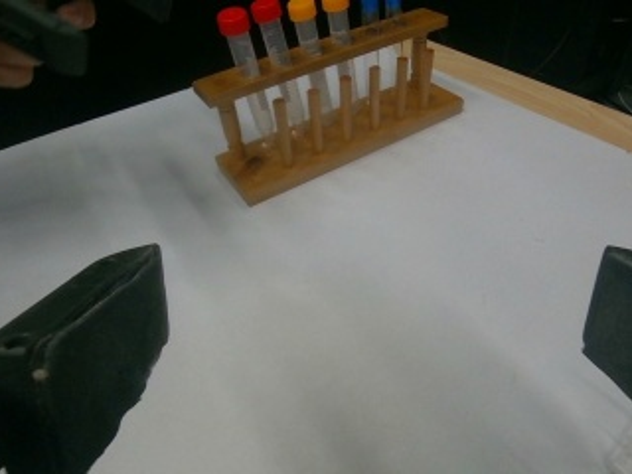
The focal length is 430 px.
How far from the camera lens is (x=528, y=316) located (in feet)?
0.840

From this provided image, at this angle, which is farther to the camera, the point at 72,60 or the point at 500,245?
the point at 500,245

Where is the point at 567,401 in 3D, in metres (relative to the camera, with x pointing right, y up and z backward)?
(0.131, -0.086, -0.218)

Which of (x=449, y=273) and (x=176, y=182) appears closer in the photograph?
(x=449, y=273)

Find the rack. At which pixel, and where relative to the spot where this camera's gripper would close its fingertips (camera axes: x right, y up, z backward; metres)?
[338,129], offset (0.008, 0.105, -0.283)

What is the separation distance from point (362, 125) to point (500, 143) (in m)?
0.127

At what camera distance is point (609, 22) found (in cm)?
133.6

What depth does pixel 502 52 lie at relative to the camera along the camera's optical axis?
1.437m

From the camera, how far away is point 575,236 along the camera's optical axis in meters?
0.298

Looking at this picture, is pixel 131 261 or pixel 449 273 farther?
pixel 449 273

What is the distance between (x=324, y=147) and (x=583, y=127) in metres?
0.272

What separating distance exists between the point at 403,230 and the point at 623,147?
253 millimetres

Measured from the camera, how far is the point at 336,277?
0.293m

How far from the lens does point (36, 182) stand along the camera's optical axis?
0.408 m

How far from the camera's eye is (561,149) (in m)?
0.371

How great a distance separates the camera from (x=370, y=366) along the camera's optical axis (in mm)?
244

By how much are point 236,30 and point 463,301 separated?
24.3 centimetres

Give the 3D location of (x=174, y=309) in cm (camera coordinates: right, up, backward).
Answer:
(-9.3, -4.8, -28.7)
